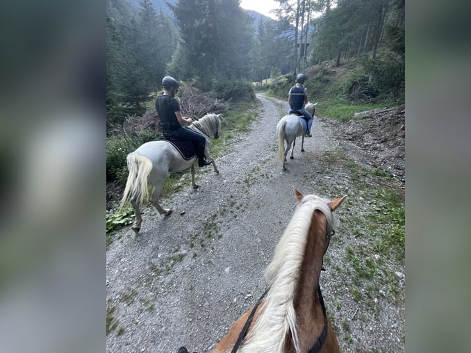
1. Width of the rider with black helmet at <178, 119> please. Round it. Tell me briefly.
The physical width of the rider with black helmet at <178, 119> comes out to 0.4 meters.
